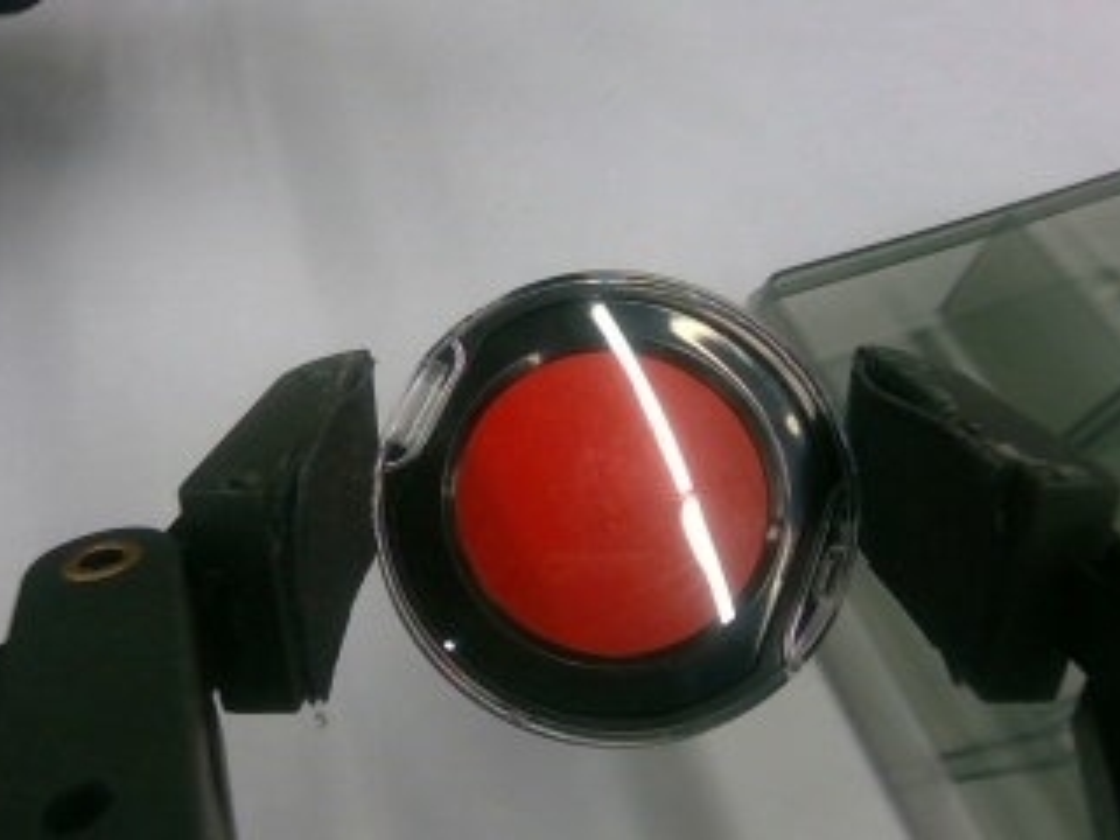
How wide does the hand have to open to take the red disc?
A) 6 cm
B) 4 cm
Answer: B) 4 cm
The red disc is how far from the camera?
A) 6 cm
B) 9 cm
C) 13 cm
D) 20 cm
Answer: B) 9 cm
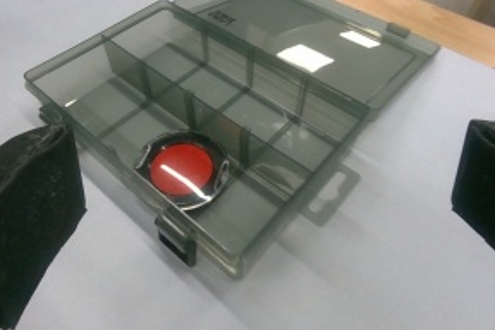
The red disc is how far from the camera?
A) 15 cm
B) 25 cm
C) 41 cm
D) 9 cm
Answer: B) 25 cm
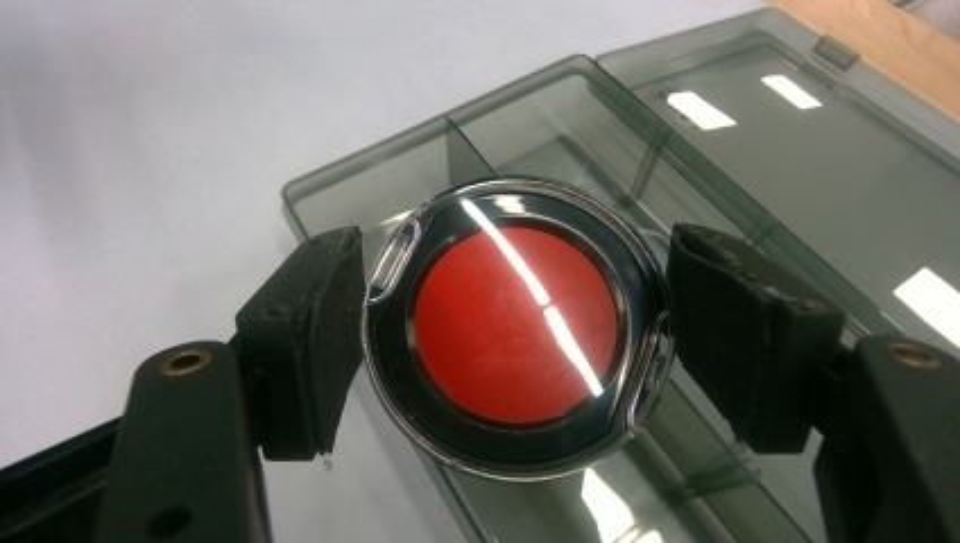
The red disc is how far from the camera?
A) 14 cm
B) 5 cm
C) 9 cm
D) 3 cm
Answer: C) 9 cm
